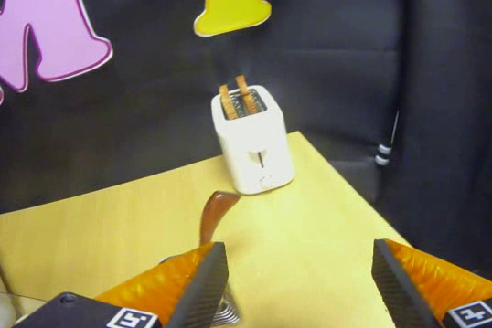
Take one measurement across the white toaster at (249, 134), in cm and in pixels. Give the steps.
Physical size ≈ 12.6 cm
Edges: (219, 144), (285, 123)
Apparent size = √((285 - 219)² + (144 - 123)²) = 69 px
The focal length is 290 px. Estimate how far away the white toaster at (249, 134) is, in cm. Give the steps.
Distance = focal length · physical size / apparent size = 290 · 12.6 / 69 = 53.0 cm
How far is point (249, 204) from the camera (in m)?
0.551
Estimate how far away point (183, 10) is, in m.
0.479
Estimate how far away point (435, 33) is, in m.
0.547
